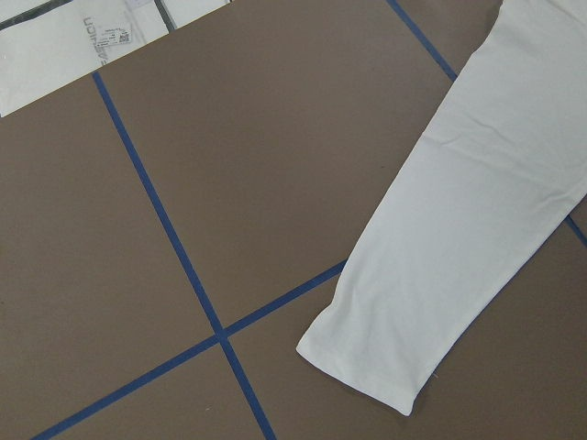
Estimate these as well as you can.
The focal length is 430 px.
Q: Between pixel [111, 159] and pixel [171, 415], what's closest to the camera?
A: pixel [171, 415]
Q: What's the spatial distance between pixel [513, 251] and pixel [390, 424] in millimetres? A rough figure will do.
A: about 229 mm
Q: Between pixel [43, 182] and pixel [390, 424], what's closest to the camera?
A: pixel [390, 424]
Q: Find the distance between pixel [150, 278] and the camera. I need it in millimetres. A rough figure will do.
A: about 491 mm
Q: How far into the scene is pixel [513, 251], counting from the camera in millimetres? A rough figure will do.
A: about 471 mm
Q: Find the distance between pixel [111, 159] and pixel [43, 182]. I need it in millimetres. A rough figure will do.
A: about 90 mm
